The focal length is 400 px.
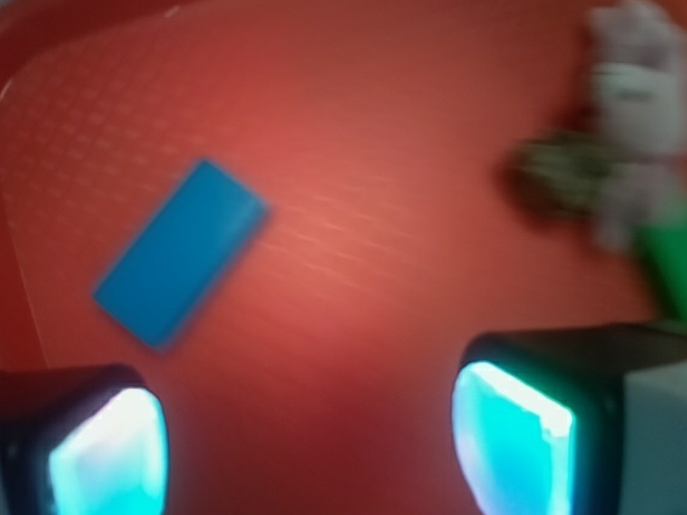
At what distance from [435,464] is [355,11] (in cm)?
17.7

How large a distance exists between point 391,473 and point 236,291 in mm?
85

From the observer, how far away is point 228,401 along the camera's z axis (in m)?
0.135

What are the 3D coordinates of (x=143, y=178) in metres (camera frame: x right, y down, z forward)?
(-0.072, -0.029, 0.138)

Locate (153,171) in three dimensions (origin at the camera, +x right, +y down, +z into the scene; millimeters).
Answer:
(-69, -31, 139)

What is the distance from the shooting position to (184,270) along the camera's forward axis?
0.421 feet

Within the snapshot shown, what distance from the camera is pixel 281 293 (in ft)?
0.465

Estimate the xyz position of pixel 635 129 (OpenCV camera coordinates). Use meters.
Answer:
(0.110, -0.048, 0.147)

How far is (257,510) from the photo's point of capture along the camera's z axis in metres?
0.133

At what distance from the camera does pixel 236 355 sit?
0.137 metres

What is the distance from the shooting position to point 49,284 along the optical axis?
130 mm

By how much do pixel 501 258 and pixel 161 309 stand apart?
0.407 ft

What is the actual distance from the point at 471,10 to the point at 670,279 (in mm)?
135

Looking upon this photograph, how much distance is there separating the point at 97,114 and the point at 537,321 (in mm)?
183

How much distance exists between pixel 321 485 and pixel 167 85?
156 millimetres

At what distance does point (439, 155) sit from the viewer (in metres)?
0.157

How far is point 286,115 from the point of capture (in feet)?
0.489

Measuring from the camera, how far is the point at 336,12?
156 mm
